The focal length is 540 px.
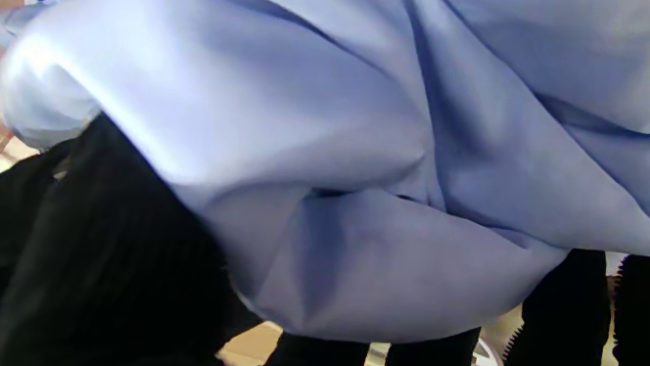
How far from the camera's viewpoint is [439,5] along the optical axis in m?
0.077

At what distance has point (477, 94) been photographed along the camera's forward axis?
0.082 metres

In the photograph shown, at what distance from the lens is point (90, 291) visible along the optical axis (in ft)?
0.191

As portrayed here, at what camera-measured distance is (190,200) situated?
0.064 m

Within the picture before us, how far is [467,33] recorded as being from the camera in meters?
0.080
